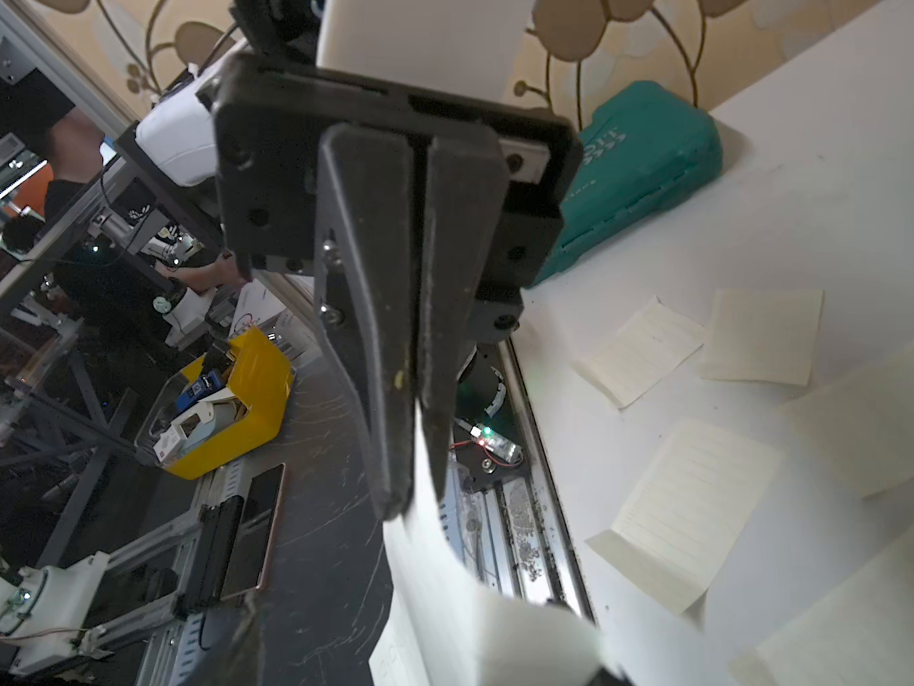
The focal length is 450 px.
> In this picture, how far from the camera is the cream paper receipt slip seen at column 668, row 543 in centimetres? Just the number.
31.7
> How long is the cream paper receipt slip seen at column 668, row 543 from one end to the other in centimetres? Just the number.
12.6
